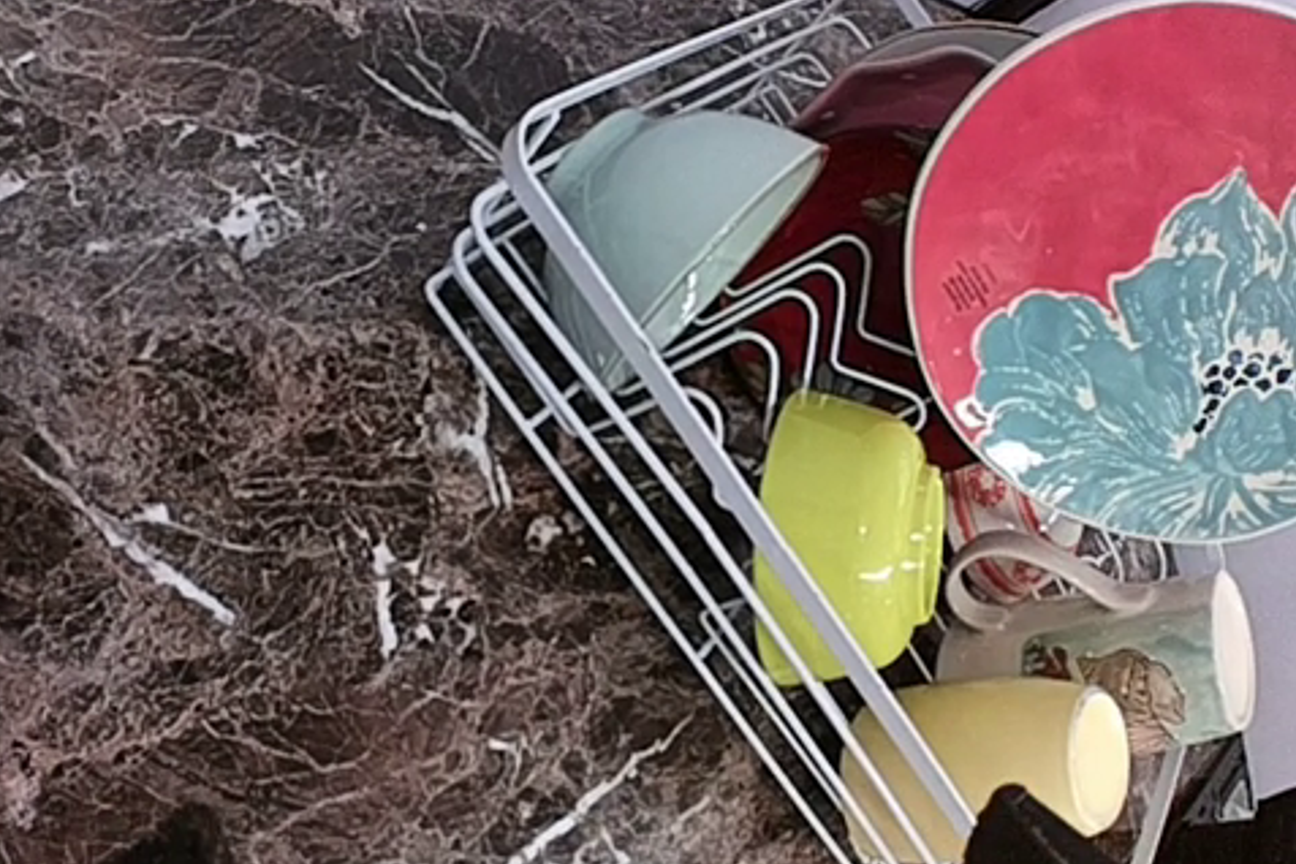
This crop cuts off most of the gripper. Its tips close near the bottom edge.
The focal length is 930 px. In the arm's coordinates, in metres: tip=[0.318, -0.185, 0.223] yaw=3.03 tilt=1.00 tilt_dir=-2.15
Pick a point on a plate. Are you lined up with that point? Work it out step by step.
Plate: at (1145, 196)
Going straight down, the gripper lands at: (208, 782)
Gap right in the picture: about 0.232 m
Gap up in the picture: about 0.180 m
Picture right, in the arm's axes = (cos(yaw), sin(yaw)) = (cos(3.03), sin(3.03)) = (-0.994, 0.111)
Picture up, in the arm's axes = (-sin(yaw), cos(yaw)) = (-0.111, -0.994)
Move = gap right * picture right + gap up * picture up = 0.232 * (-0.994, 0.111) + 0.180 * (-0.111, -0.994) = (-0.251, -0.153) m
Target = tip + move = (0.318, -0.185) + (-0.251, -0.153) = (0.067, -0.338) m
Distance to move = sqrt((-0.251)^2 + (-0.153)^2) = 0.294 m
Lined up (within 0.02 m)? 0.294 >= 0.02, so no
